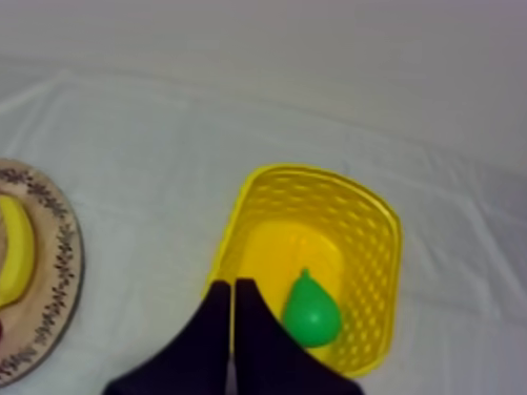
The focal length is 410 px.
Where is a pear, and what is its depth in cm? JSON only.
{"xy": [311, 312], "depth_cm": 40.9}
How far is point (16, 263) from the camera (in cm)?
39.3
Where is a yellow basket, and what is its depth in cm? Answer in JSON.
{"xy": [379, 226], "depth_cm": 43.9}
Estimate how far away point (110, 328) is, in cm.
41.1
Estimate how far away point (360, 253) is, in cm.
46.4
